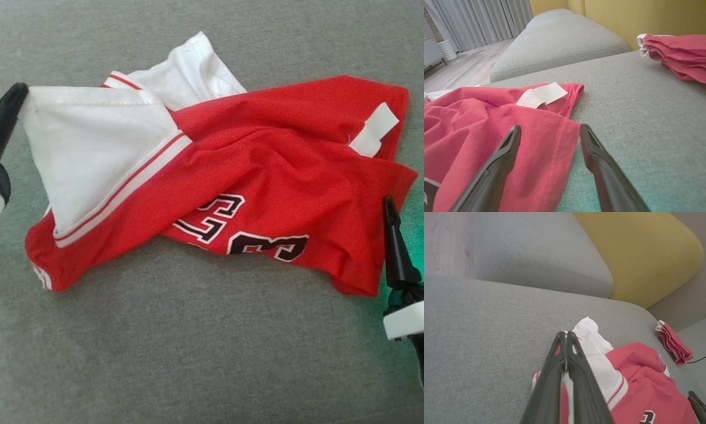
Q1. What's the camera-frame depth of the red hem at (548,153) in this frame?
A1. Looking through the camera, the red hem at (548,153) is about 11.9 centimeters away.

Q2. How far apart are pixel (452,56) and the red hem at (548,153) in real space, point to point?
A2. The direct distance between pixel (452,56) and the red hem at (548,153) works out to 354.7 centimeters.

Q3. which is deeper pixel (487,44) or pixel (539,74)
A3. Between pixel (487,44) and pixel (539,74), the greater distance from the camera belongs to pixel (487,44).

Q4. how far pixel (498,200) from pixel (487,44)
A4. Straight-line distance, pixel (498,200) to pixel (487,44): 399.4 centimeters.

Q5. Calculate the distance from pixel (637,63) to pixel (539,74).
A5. The estimated distance from pixel (539,74) to pixel (637,63) is 19.0 centimeters.

